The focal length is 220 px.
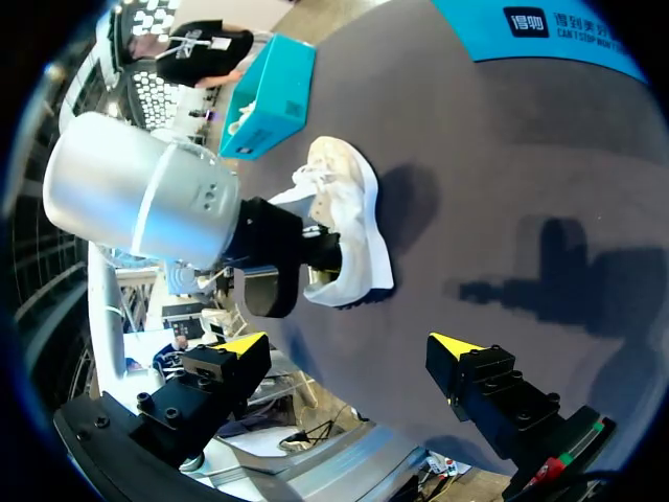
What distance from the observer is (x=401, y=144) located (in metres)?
0.294

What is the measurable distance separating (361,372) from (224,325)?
402.5 centimetres

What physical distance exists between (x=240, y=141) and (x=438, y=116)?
0.538 meters

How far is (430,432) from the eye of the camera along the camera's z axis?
27.1cm

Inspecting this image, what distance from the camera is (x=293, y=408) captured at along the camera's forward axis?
7.923ft

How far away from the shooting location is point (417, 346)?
29.7cm

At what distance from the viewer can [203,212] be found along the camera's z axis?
134 mm

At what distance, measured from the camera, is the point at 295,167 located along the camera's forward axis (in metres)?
0.504

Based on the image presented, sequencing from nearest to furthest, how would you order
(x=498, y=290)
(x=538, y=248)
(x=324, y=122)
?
(x=538, y=248) → (x=498, y=290) → (x=324, y=122)

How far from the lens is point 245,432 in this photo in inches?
77.73

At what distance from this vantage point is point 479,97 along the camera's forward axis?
7.71 inches

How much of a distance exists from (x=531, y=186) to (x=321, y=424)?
270.7 cm

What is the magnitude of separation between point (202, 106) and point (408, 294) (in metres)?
8.474

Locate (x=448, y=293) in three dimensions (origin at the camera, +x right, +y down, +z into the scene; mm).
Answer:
(129, 47, 262)

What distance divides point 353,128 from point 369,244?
0.233m

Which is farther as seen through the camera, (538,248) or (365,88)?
(365,88)

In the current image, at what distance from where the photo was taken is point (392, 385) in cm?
33.0

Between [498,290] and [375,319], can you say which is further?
[375,319]

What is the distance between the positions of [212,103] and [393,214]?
858.6 cm

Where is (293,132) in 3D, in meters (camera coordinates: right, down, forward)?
(-0.147, -0.328, 0.499)

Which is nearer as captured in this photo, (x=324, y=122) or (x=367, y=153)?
(x=367, y=153)

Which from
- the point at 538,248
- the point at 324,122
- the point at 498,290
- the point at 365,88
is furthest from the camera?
the point at 324,122

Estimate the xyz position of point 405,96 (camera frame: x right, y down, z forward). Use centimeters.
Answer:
(9.0, -25.7, 27.6)
